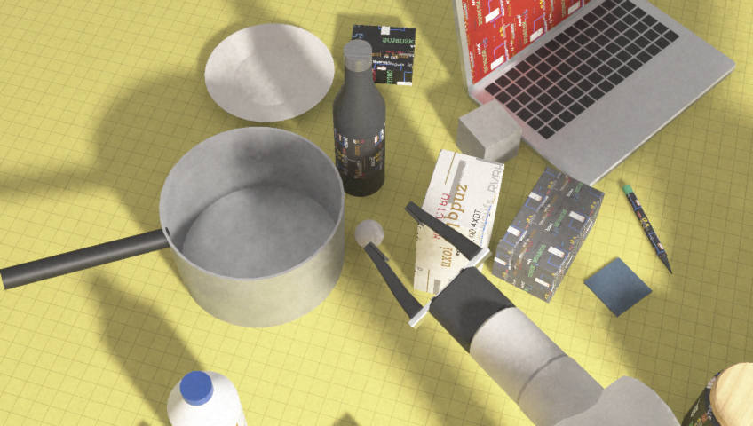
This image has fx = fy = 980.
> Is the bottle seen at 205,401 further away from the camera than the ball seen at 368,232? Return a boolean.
False
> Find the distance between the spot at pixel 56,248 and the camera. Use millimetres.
1162 mm
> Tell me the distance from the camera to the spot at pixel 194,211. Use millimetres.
1169 mm
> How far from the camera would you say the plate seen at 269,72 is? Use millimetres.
1306 mm
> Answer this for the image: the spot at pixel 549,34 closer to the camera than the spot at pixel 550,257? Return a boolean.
False
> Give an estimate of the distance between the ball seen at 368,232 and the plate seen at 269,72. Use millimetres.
301 mm
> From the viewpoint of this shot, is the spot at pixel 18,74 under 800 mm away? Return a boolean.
False
